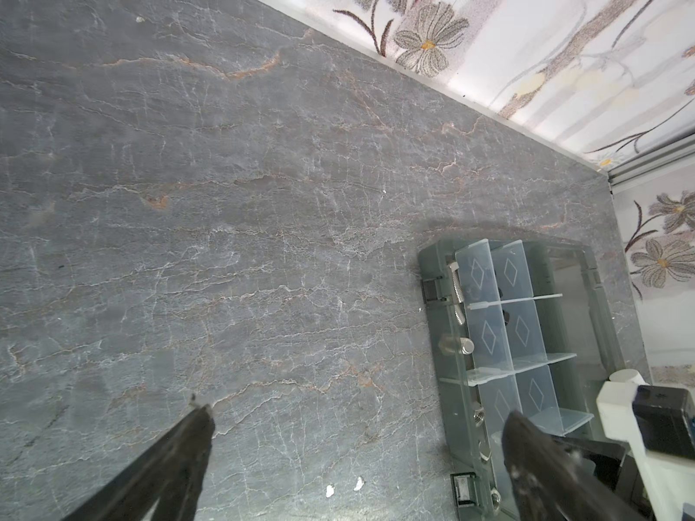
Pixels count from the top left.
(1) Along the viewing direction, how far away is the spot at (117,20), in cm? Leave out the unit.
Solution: 27.9
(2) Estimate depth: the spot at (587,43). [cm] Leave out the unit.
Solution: 42.7
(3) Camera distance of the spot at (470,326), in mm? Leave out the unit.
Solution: 364
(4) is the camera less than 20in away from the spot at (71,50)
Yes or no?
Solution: Yes
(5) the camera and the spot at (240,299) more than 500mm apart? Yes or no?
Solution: No
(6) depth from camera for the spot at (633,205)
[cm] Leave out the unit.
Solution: 65.5
